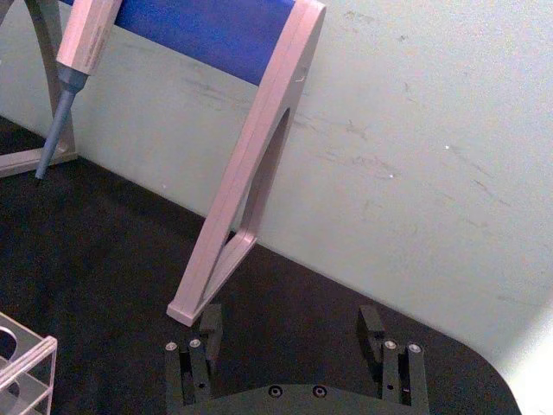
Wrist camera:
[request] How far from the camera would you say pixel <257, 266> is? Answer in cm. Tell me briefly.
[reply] 41 cm from the camera.
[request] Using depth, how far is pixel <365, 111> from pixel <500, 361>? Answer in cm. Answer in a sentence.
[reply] They're about 36 cm apart.
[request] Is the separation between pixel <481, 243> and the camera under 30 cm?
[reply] No.
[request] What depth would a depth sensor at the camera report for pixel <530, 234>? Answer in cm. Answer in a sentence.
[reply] Its depth is about 37 cm.
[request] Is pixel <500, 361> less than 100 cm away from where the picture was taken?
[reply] Yes.
